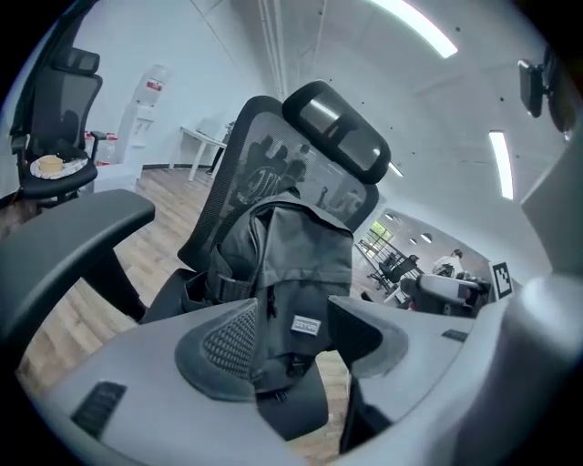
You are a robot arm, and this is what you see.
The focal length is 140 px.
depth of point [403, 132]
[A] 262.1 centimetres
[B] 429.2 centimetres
[A] 262.1 centimetres
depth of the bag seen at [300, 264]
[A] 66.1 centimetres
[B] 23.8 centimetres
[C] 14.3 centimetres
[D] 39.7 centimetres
[B] 23.8 centimetres
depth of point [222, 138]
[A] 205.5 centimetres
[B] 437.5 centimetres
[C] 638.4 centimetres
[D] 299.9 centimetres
[A] 205.5 centimetres
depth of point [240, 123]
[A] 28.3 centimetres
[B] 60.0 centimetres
[A] 28.3 centimetres
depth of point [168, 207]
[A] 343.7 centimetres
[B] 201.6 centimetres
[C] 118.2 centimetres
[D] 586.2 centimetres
[C] 118.2 centimetres
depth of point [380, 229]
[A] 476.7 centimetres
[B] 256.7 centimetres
[A] 476.7 centimetres
